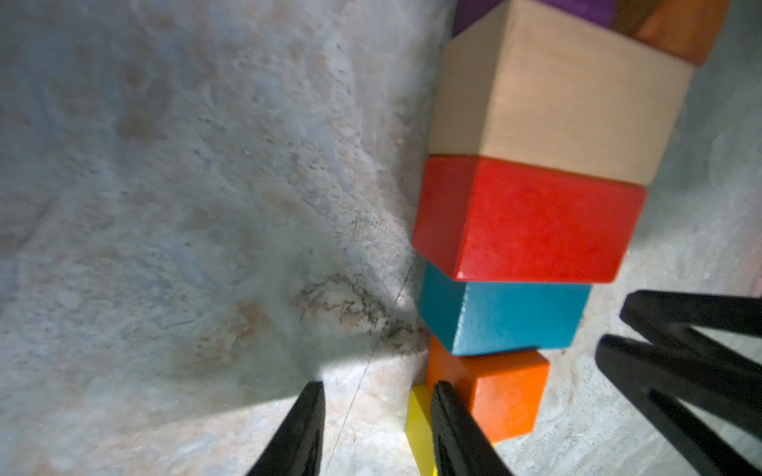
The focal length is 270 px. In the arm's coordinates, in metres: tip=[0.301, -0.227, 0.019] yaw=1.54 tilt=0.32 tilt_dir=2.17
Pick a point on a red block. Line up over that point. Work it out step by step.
Red block: pixel (512, 222)
Where the gripper would land: (369, 371)
Offset right in the picture ≈ 0.030 m
Offset up in the picture ≈ 0.061 m
Picture right, in the arm's axes = (cos(yaw), sin(yaw)) = (cos(1.54), sin(1.54)) = (0.031, 1.000)
Picture up, in the arm's axes = (-sin(yaw), cos(yaw)) = (-1.000, 0.031)
Move = offset right × picture right + offset up × picture up = 0.030 × (0.031, 1.000) + 0.061 × (-1.000, 0.031) = (-0.060, 0.032) m
Target = tip + move = (0.301, -0.227) + (-0.060, 0.032) = (0.241, -0.195) m
Distance to move = √((-0.060)² + 0.032²) = 0.068 m
Lined up before moving (within 0.02 m)? 0.068 ≥ 0.02, so no
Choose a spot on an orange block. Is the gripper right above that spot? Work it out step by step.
Orange block: pixel (498, 382)
Where the gripper would land: (369, 371)
Offset right in the picture ≈ 0.034 m
Offset up in the picture ≈ 0.013 m (measured in the arm's xy plane; from this camera angle, the point appears below the landing spot)
Picture right, in the arm's axes = (cos(yaw), sin(yaw)) = (cos(1.54), sin(1.54)) = (0.031, 1.000)
Picture up, in the arm's axes = (-sin(yaw), cos(yaw)) = (-1.000, 0.031)
Move = offset right × picture right + offset up × picture up = 0.034 × (0.031, 1.000) + 0.013 × (-1.000, 0.031) = (-0.012, 0.034) m
Target = tip + move = (0.301, -0.227) + (-0.012, 0.034) = (0.289, -0.193) m
Distance to move = √((-0.012)² + 0.034²) = 0.036 m
Lined up (within 0.02 m)? 0.036 ≥ 0.02, so no
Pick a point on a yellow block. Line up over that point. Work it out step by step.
Yellow block: pixel (419, 409)
Where the gripper would land: (369, 371)
Offset right in the picture ≈ 0.018 m
Offset up in the picture ≈ -0.013 m
Picture right, in the arm's axes = (cos(yaw), sin(yaw)) = (cos(1.54), sin(1.54)) = (0.031, 1.000)
Picture up, in the arm's axes = (-sin(yaw), cos(yaw)) = (-1.000, 0.031)
Move = offset right × picture right + offset up × picture up = 0.018 × (0.031, 1.000) + (-0.013) × (-1.000, 0.031) = (0.014, 0.018) m
Target = tip + move = (0.301, -0.227) + (0.014, 0.018) = (0.315, -0.209) m
Distance to move = √(0.014² + 0.018²) = 0.023 m
Lined up before moving (within 0.02 m)? 0.023 ≥ 0.02, so no
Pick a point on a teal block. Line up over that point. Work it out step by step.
Teal block: pixel (482, 318)
Where the gripper would land: (369, 371)
Offset right in the picture ≈ 0.029 m
Offset up in the picture ≈ 0.032 m
Picture right, in the arm's axes = (cos(yaw), sin(yaw)) = (cos(1.54), sin(1.54)) = (0.031, 1.000)
Picture up, in the arm's axes = (-sin(yaw), cos(yaw)) = (-1.000, 0.031)
Move = offset right × picture right + offset up × picture up = 0.029 × (0.031, 1.000) + 0.032 × (-1.000, 0.031) = (-0.031, 0.030) m
Target = tip + move = (0.301, -0.227) + (-0.031, 0.030) = (0.270, -0.197) m
Distance to move = √((-0.031)² + 0.030²) = 0.043 m
Lined up before moving (within 0.02 m)? 0.043 ≥ 0.02, so no
